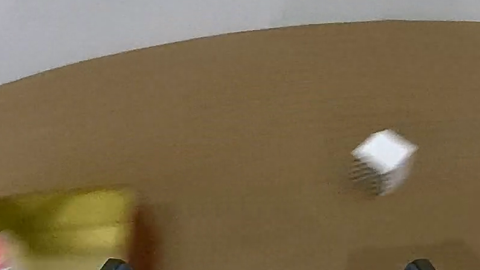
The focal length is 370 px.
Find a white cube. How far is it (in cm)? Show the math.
Pixel: (382, 161)
Endpoints: (366, 186), (397, 134)
Span in the image = √((397 − 366)² + (186 − 134)²) = 61 px
Physical span ≈ 4.6 cm
Depth = focal length × physical span ÷ span in the image = 370 × 4.6 ÷ 61 = 27.9 cm
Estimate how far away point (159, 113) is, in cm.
34.8
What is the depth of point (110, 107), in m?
0.364
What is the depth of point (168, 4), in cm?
39.4
